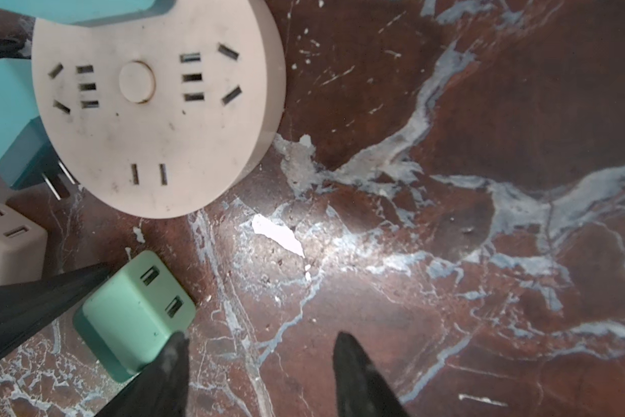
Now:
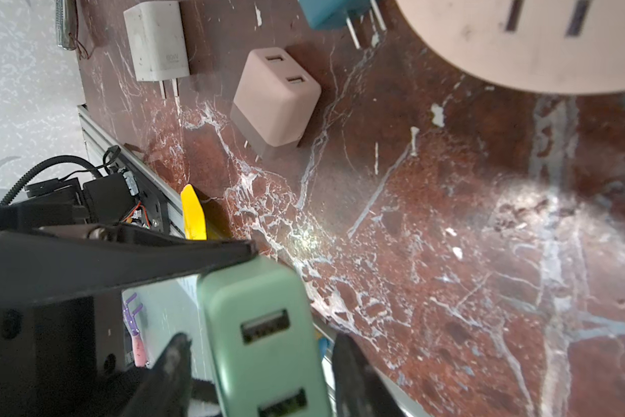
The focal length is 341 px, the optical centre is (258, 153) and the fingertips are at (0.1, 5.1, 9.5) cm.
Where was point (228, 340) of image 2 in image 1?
out of view
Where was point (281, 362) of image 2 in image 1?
out of view
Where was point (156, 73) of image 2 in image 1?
out of view
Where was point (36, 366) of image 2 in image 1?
out of view
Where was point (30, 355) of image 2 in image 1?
out of view
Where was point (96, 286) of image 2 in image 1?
out of view
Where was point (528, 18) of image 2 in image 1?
[142, 176]
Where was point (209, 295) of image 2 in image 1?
out of view
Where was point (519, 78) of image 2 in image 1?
[150, 212]
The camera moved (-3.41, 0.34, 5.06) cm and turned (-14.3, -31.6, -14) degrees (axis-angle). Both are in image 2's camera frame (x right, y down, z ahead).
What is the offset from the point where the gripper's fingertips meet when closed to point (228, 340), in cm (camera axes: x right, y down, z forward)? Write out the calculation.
Match in image 1: out of view, so can't triangulate
Estimated depth ≈ 8.2 cm
Right of the camera ≈ -0.7 cm
Down from the camera ≈ 4.2 cm
From the fingertips = (right, down, depth) − fingertips = (-0.7, 4.2, 8.2) − (0.1, 5.1, 9.5) = (-0.8, -0.9, -1.3) cm
Would closing now pinch that exact spot? maybe
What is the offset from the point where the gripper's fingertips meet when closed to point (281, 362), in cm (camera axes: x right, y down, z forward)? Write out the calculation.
Match in image 1: out of view, so can't triangulate
Estimated depth ≈ 8.3 cm
Right of the camera ≈ 0.6 cm
Down from the camera ≈ 4.8 cm
From the fingertips = (right, down, depth) − fingertips = (0.6, 4.8, 8.3) − (0.1, 5.1, 9.5) = (0.5, -0.3, -1.2) cm
Would closing now pinch that exact spot? yes
